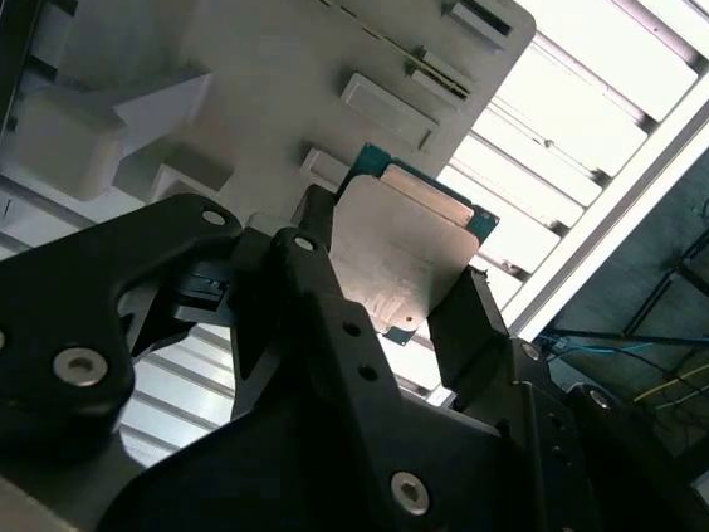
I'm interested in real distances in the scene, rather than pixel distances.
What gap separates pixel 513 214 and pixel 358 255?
21.0 cm

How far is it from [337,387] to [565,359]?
1.42 m

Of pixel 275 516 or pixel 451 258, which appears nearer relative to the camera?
pixel 275 516

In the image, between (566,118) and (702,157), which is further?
(702,157)

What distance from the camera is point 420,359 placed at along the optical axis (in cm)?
37.3

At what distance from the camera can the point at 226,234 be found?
103 mm

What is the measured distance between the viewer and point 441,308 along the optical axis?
0.489ft

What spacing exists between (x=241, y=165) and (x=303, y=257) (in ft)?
0.70

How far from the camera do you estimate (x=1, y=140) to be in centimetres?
29.4

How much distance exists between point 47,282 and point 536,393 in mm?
88

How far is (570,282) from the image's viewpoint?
0.34 m

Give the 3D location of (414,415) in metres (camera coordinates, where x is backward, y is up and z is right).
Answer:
(-0.083, -0.025, 0.010)

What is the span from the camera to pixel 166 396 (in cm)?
38.9

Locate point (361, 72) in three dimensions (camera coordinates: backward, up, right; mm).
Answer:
(-278, 108, 4)

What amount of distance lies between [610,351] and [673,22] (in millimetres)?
1162

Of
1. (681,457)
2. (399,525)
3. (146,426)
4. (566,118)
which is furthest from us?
(681,457)

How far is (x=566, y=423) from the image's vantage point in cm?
9.2

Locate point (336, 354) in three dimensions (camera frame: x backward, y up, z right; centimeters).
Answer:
(-7.8, -1.4, -0.3)

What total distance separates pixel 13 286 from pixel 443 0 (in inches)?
10.21

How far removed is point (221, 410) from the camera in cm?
39.5

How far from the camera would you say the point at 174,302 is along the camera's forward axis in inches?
3.94

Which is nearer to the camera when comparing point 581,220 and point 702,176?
point 581,220

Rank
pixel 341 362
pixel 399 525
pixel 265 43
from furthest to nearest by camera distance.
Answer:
pixel 265 43 → pixel 341 362 → pixel 399 525
